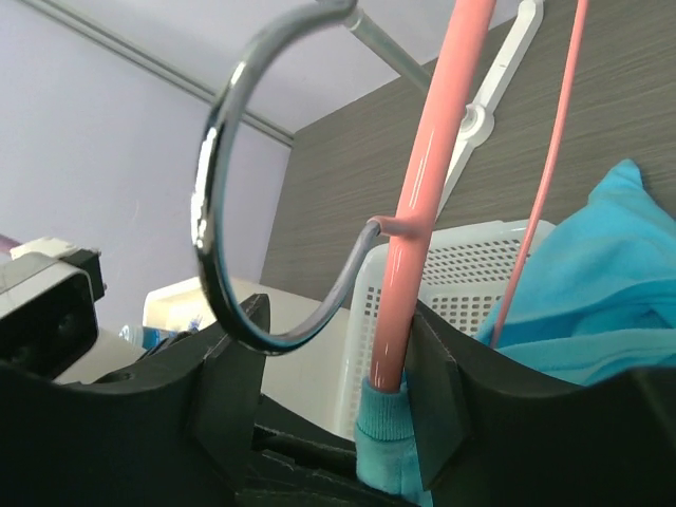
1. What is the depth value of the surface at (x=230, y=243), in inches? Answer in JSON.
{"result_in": 37.7}
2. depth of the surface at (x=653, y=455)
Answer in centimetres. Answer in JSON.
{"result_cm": 3.4}
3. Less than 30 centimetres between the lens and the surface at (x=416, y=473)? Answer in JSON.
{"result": true}
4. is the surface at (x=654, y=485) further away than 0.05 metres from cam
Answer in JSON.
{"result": false}
